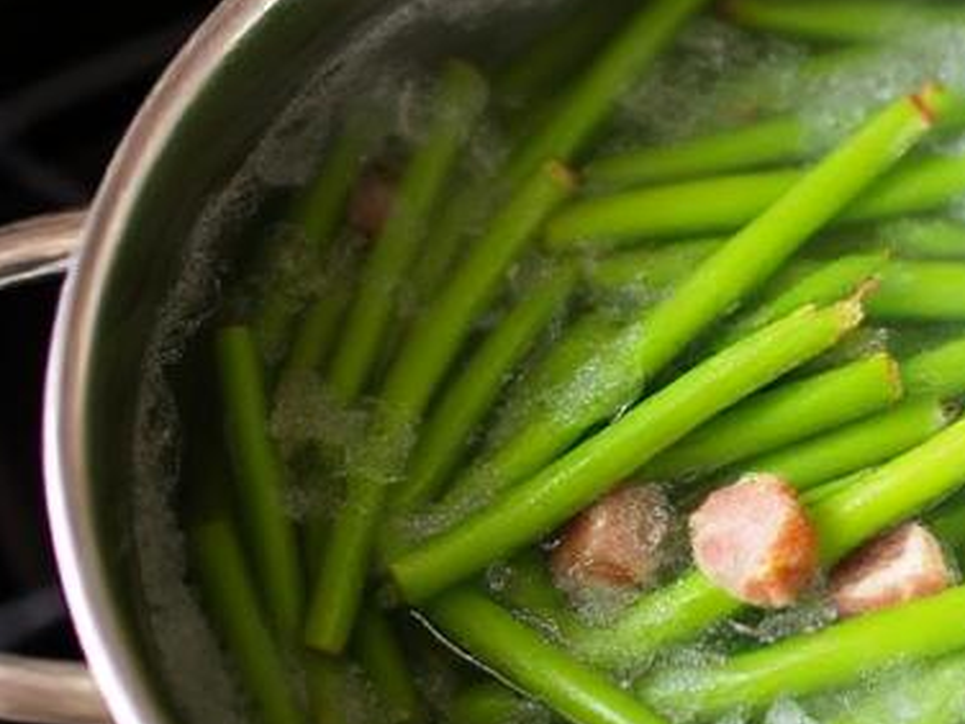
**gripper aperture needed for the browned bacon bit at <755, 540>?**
About 2.0 cm.

